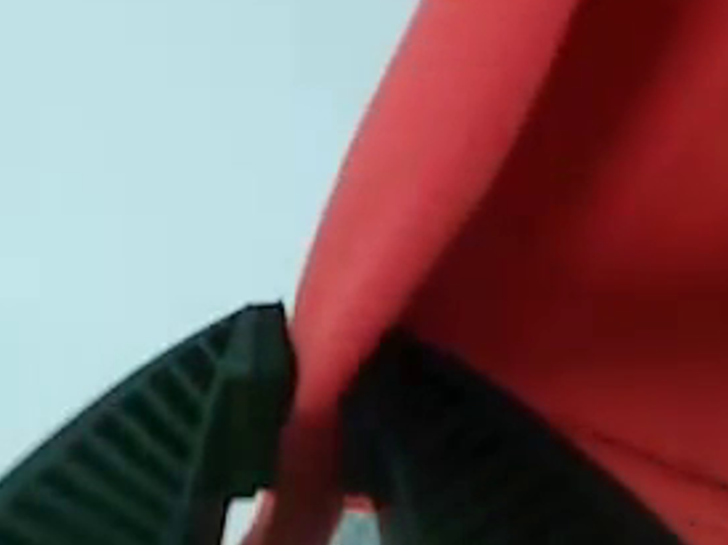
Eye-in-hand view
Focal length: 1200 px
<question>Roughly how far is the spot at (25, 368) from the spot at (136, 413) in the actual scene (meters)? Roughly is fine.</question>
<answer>roughly 0.34 meters</answer>
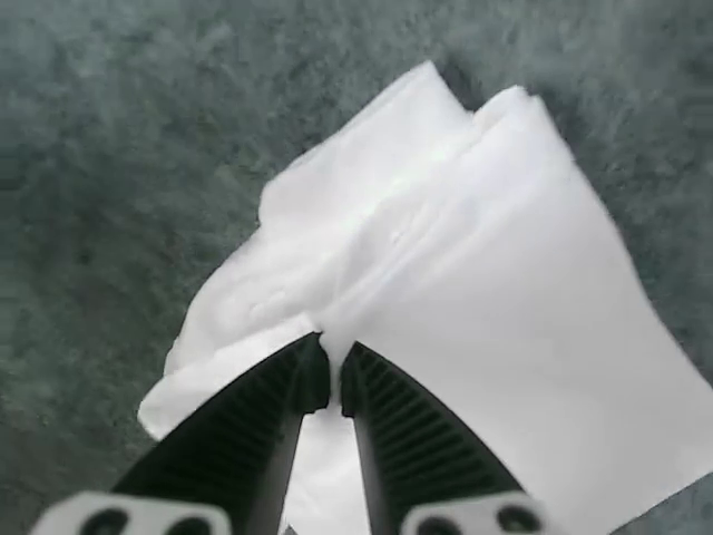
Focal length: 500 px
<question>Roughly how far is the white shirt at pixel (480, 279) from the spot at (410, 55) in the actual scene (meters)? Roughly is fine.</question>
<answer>roughly 0.07 meters</answer>
